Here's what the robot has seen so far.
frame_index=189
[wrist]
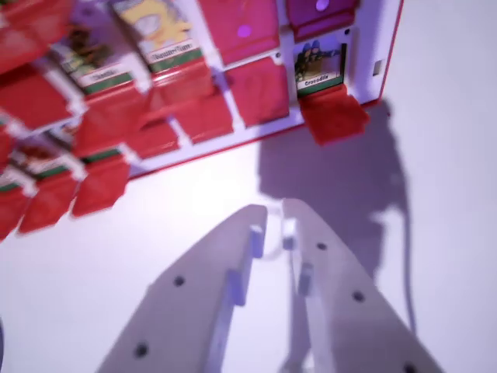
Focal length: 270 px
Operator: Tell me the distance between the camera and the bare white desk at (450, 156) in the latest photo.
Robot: 168 mm
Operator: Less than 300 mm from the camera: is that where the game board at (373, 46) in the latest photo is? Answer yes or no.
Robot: yes
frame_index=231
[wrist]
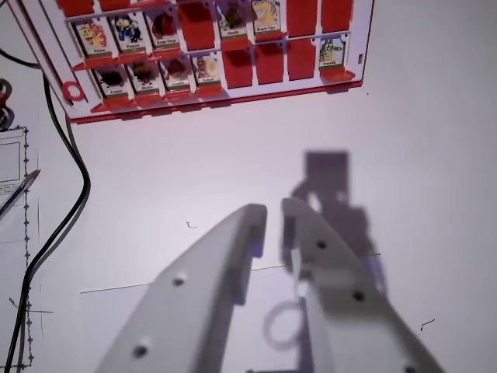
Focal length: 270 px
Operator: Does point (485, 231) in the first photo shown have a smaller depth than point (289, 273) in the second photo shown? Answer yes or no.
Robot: yes
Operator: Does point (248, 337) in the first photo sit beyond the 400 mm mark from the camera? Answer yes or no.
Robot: no
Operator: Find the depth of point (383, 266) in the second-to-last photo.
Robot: 183 mm
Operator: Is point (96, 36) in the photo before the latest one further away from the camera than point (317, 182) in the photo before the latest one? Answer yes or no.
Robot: no
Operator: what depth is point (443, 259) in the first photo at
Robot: 181 mm
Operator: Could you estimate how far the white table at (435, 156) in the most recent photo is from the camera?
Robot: 281 mm
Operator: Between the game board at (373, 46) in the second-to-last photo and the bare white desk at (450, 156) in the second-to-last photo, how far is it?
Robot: 95 mm
